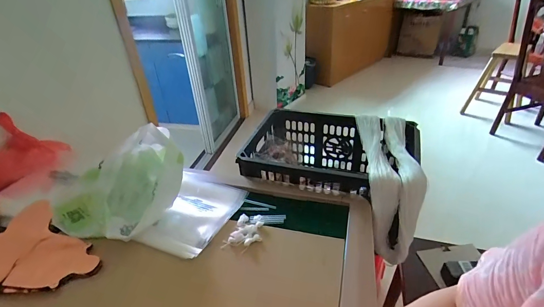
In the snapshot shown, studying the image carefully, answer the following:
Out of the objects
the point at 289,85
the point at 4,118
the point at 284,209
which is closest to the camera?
the point at 284,209

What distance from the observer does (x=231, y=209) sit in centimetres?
67.2

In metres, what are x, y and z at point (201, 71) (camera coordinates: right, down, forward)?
(-0.542, -0.629, 2.313)

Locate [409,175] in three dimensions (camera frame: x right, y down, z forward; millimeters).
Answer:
(300, 49, 659)

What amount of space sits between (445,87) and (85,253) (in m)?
2.768

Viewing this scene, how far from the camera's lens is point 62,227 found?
0.646 metres

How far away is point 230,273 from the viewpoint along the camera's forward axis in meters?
0.571

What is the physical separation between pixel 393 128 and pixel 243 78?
206.8 centimetres

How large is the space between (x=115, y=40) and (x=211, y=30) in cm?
92.8

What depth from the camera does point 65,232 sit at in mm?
646

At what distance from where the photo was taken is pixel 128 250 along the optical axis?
0.597 metres

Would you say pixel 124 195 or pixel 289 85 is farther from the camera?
pixel 289 85

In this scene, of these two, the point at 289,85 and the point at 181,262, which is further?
the point at 289,85

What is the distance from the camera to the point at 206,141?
2.420 meters

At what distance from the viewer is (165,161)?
72.1 cm

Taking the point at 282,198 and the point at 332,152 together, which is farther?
the point at 332,152

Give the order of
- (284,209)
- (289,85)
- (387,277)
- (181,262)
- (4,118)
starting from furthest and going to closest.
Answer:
(289,85) → (387,277) → (4,118) → (284,209) → (181,262)

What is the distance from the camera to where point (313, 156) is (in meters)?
1.042

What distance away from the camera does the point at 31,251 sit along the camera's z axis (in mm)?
611

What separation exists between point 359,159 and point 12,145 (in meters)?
1.019

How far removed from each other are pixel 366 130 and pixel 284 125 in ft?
0.851

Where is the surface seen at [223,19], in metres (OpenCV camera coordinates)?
(-0.407, -1.130, 2.553)

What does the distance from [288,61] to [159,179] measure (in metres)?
2.134
